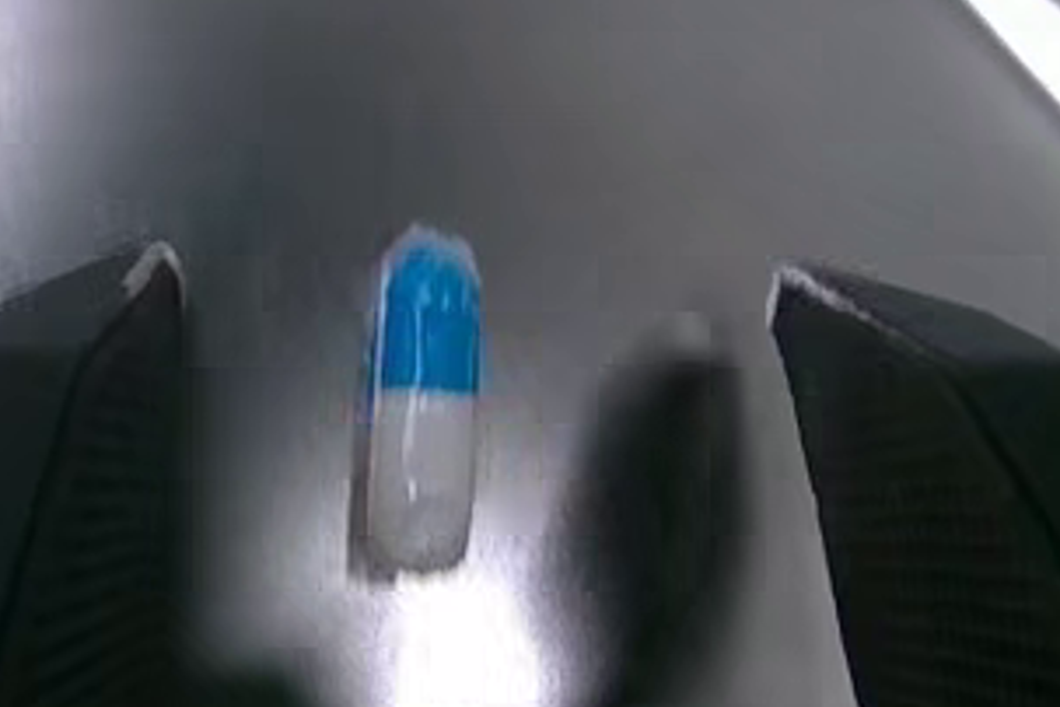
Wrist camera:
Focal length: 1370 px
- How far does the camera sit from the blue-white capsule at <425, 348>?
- 11.0 cm
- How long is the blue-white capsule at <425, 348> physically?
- 2.8 cm
